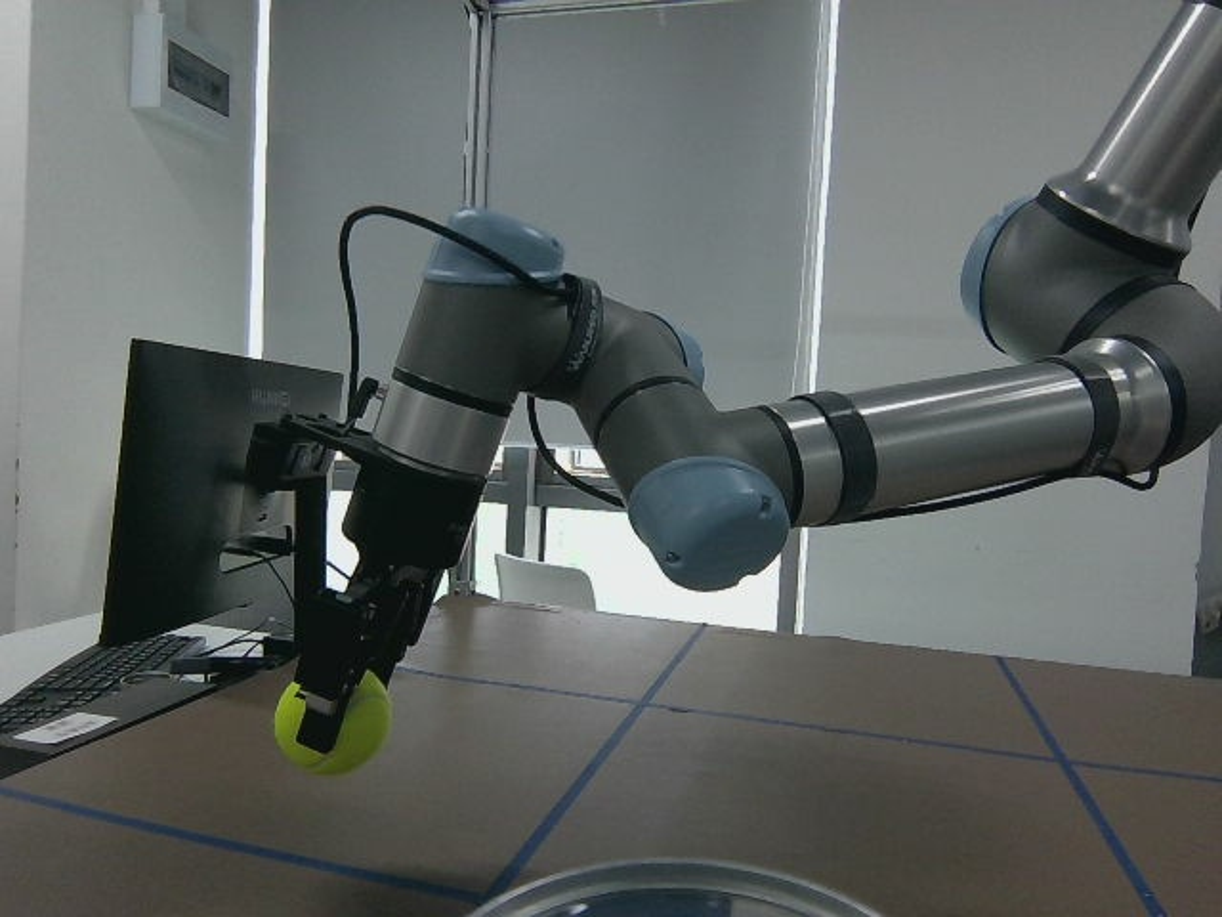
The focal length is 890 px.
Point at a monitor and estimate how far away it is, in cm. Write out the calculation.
Position in the image: (201, 553)
Edges: (209, 621), (237, 355)
Size in the image = √((237 - 209)² + (621 - 355)²) = 267 px
True size ≈ 31.9 cm
Depth = focal length × true size / size in the image = 890 × 31.9 / 267 = 106.3 cm
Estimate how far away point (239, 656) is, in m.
1.213
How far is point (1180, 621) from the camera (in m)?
2.227
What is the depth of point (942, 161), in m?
2.359
